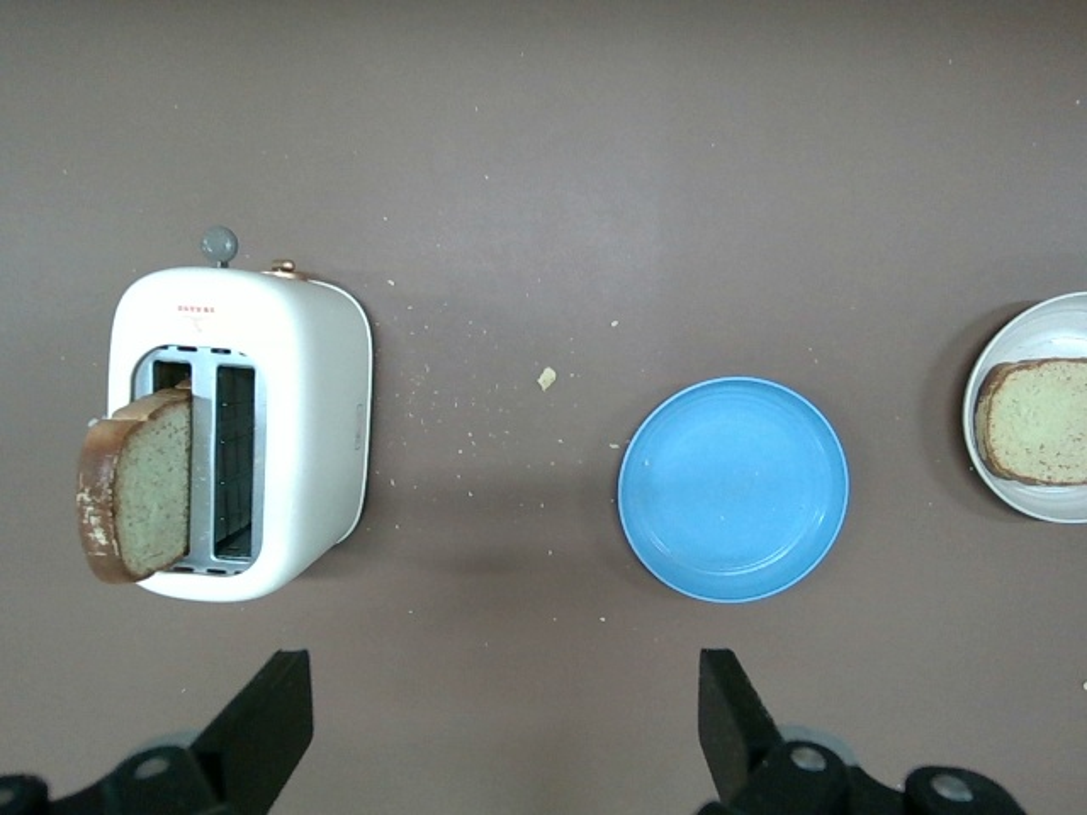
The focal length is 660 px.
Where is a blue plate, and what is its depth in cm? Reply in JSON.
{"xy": [734, 476], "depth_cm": 58.2}
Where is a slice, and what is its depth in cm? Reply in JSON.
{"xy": [133, 459], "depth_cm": 36.9}
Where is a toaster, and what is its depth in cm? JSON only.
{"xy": [274, 347], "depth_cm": 41.7}
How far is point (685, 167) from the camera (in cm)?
55.7
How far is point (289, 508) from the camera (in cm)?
43.1
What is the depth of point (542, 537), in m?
0.595
